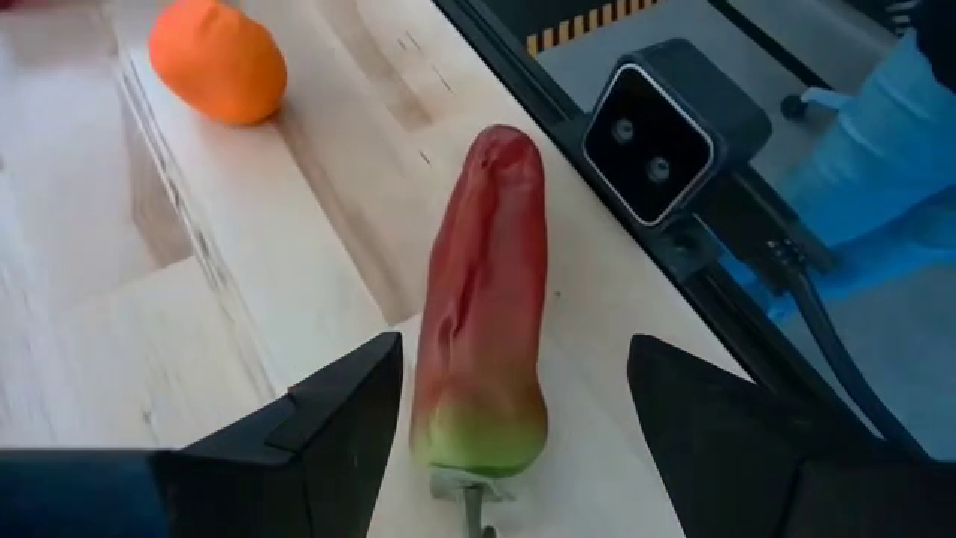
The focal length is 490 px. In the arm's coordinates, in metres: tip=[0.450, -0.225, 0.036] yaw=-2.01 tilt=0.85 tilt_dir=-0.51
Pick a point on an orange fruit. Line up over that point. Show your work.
Orange fruit: at (217, 60)
Where the gripper would land: (516, 377)
Offset right in the picture ≈ -0.099 m
Offset up in the picture ≈ 0.104 m
Picture right, in the arm's axes = (cos(yaw), sin(yaw)) = (cos(-2.01), sin(-2.01)) = (-0.425, -0.905)
Picture up, in the arm's axes = (-sin(yaw), cos(yaw)) = (0.905, -0.425)
Move = offset right × picture right + offset up × picture up = -0.099 × (-0.425, -0.905) + 0.104 × (0.905, -0.425) = (0.136, 0.045) m
Goal = tip + move = (0.450, -0.225) + (0.136, 0.045) = (0.586, -0.180) m
Distance to move = √(0.136² + 0.045²) = 0.143 m
Lined up before the move (within 0.02 m)? 0.143 ≥ 0.02, so no
